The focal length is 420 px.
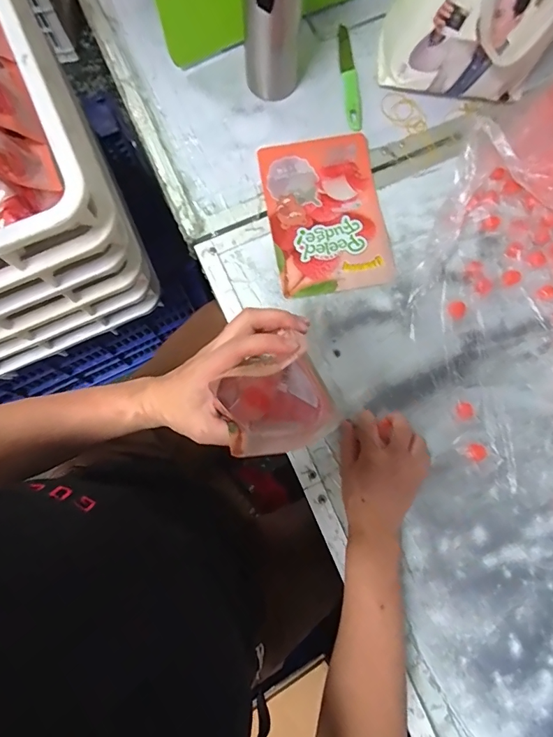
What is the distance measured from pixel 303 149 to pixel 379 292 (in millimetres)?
237

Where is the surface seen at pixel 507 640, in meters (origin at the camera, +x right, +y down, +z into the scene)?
(0.260, 0.306, 0.469)

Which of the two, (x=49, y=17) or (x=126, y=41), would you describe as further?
(x=49, y=17)

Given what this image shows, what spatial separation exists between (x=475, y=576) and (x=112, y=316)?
654 millimetres

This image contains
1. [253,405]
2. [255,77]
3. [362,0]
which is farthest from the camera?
[362,0]

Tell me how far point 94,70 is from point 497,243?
4.532 ft

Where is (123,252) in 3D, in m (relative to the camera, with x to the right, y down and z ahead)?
(-0.205, -0.156, 0.561)

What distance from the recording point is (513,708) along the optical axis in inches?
18.04

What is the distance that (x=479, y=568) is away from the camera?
1.598 ft

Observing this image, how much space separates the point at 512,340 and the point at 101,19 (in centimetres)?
77.2

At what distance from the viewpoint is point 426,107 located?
2.041 feet

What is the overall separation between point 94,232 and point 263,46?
333 millimetres

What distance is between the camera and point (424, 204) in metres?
0.592

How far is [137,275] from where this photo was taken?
630mm

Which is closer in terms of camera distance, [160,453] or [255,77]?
[160,453]

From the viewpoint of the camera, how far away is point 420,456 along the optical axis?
1.563 ft

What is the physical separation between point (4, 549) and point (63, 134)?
0.450m

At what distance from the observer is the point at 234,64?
2.113ft

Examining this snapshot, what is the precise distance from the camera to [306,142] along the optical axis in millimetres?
599

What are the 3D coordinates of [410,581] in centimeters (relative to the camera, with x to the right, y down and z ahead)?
(15.6, 24.7, 48.4)

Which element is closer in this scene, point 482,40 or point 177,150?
point 482,40

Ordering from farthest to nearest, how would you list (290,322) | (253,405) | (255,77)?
(255,77) → (253,405) → (290,322)

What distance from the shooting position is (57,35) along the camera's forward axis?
4.070ft
